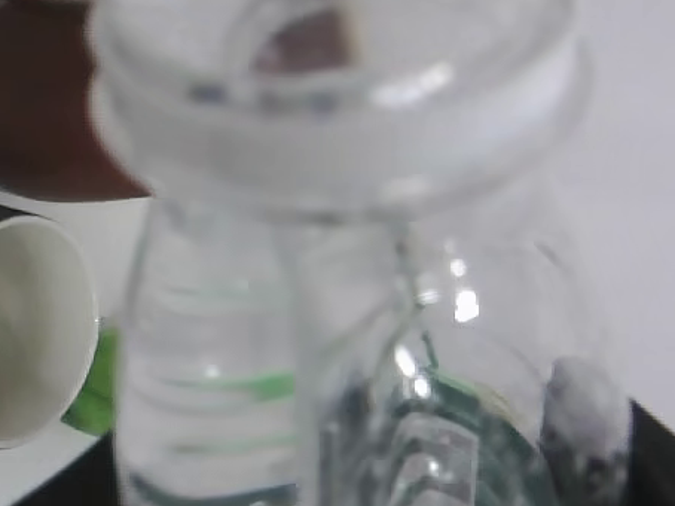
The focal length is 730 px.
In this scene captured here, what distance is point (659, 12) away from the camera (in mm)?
450

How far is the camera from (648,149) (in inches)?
18.20

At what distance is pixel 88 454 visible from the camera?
89 millimetres

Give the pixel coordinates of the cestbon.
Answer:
(363, 426)

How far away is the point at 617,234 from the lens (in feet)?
1.551

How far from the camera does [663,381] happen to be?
47.6cm

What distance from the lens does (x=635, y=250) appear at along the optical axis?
0.471m

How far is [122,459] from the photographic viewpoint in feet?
0.300
